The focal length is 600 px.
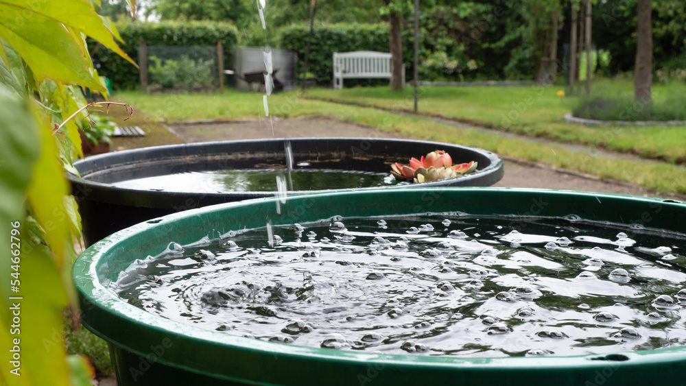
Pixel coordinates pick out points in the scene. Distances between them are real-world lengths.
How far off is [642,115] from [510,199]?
9.43 meters

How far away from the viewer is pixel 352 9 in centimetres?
2986

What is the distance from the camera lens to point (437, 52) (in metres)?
24.0

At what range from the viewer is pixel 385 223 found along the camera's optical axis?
2.30 metres

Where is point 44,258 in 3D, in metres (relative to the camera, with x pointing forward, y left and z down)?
(0.26, 0.13, 0.03)

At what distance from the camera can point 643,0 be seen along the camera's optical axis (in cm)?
1060

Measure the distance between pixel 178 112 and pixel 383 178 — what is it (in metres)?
10.4

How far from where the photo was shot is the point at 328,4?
29641mm

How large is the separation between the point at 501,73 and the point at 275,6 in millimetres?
15680

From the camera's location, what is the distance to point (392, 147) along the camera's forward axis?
414cm

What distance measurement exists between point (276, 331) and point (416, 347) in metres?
0.33

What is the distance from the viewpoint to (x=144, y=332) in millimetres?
1060

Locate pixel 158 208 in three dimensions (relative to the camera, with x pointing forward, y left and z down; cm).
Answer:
(242, 75, 6)

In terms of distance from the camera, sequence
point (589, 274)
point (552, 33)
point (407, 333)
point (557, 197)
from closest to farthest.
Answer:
point (407, 333)
point (589, 274)
point (557, 197)
point (552, 33)

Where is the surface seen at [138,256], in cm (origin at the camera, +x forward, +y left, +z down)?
(181, 62, 19)

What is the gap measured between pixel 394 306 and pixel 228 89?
2062cm

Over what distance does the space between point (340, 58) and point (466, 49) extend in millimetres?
5891

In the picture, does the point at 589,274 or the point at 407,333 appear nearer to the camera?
the point at 407,333

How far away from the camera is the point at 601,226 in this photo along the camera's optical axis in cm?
221

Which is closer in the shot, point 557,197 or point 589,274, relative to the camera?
point 589,274

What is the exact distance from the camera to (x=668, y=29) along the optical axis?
1984cm

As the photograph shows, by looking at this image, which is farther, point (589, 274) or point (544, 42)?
point (544, 42)

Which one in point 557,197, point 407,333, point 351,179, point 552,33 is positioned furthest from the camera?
point 552,33
